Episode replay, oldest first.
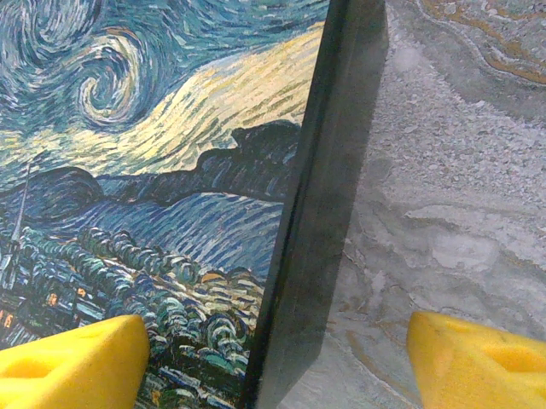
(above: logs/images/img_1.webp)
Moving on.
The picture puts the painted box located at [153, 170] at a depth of 98 mm.
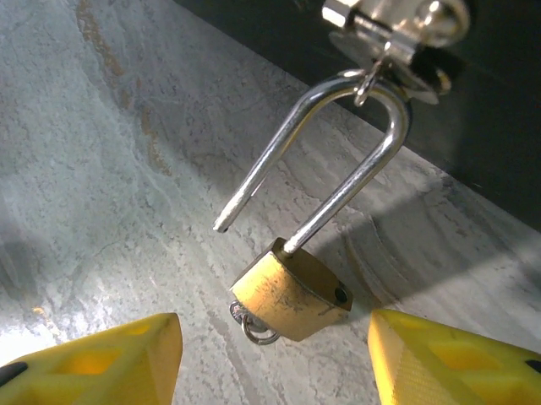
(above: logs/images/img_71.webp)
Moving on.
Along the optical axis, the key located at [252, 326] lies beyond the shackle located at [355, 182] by 44 mm.
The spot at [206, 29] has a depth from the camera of 136 mm.
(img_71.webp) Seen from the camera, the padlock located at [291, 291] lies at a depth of 95 mm.
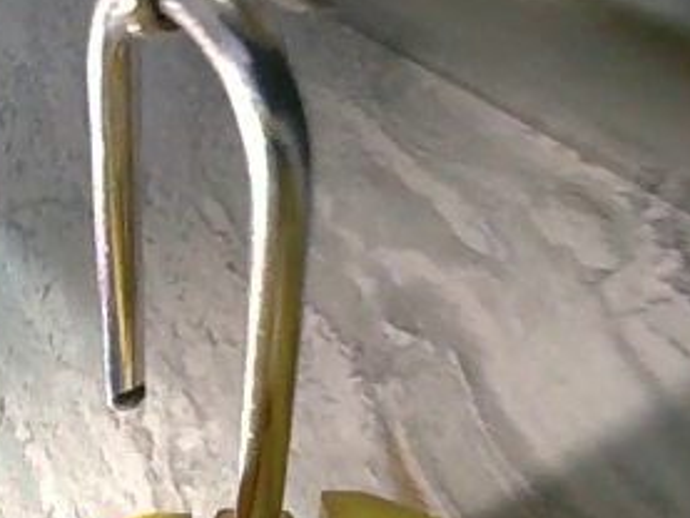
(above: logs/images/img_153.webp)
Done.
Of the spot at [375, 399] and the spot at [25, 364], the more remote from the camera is the spot at [25, 364].
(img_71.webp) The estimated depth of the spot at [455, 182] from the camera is 104 mm.
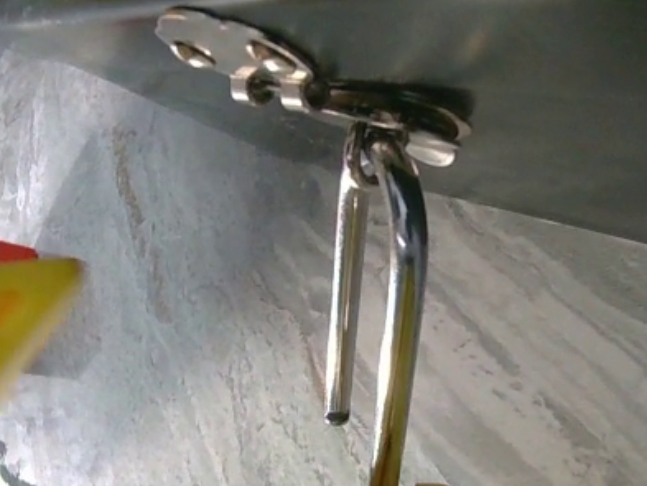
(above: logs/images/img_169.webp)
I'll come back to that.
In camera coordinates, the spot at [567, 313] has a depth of 113 mm.
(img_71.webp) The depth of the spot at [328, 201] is 81 mm.
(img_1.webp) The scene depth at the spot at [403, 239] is 149 mm.
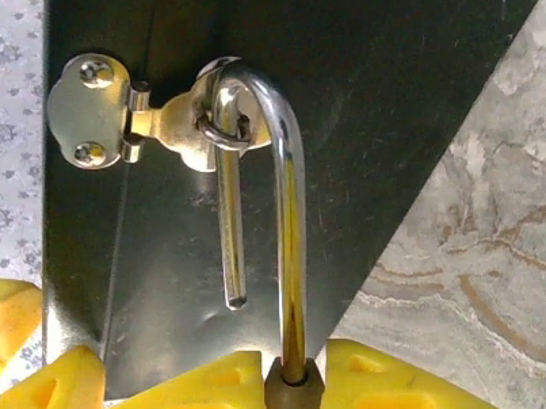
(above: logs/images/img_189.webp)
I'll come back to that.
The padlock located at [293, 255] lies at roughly 80 mm from the camera.
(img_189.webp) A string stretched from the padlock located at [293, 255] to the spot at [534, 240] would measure 50 mm.
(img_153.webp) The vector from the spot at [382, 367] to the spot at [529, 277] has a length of 20 mm.
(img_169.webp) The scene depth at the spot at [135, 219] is 265 mm.
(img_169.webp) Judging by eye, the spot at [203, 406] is 193 mm from the camera.
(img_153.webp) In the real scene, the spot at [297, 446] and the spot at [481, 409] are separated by 23 mm, point to point.
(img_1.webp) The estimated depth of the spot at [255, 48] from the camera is 89 mm.
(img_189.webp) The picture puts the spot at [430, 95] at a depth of 104 mm.
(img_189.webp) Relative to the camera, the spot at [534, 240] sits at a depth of 99 mm.
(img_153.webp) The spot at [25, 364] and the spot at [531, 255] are 75 mm apart.
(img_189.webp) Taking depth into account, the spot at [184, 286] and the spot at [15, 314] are 46 mm apart.
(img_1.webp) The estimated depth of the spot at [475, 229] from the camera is 139 mm.
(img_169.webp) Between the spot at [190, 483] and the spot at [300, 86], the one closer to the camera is the spot at [300, 86].
